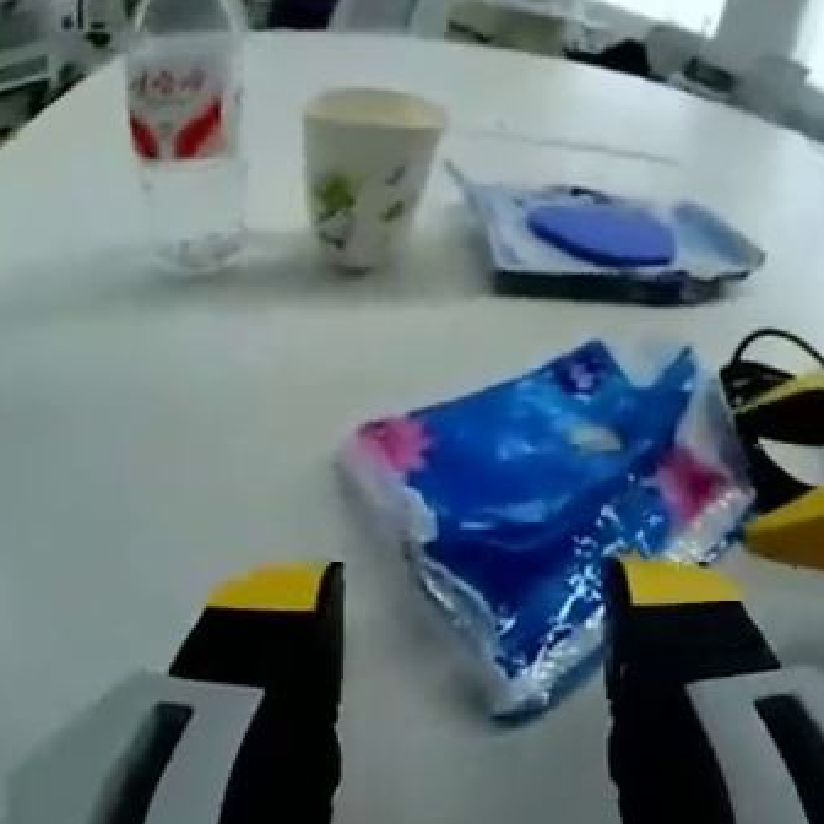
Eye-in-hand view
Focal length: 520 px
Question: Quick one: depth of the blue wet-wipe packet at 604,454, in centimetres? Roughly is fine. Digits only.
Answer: 17

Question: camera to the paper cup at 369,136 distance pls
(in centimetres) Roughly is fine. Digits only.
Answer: 21

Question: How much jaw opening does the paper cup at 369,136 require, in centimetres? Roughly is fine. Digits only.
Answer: 6

